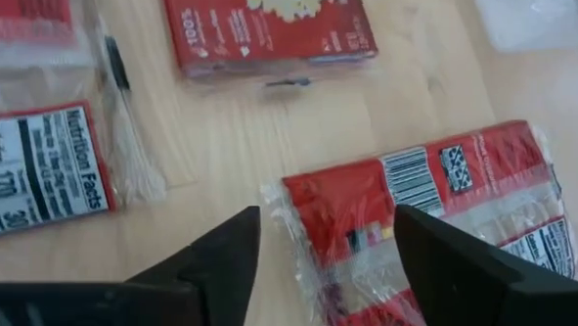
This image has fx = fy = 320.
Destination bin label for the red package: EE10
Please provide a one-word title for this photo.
Packages

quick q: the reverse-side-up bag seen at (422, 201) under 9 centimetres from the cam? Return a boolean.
false

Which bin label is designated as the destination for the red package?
The red package is designated for the bin labelled EE10.

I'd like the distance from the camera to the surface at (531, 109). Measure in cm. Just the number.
20.9

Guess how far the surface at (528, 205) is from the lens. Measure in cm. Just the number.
17.2

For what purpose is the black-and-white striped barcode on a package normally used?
Scanning to identify the product

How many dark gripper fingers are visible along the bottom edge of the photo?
There are two dark gripper fingers visible.

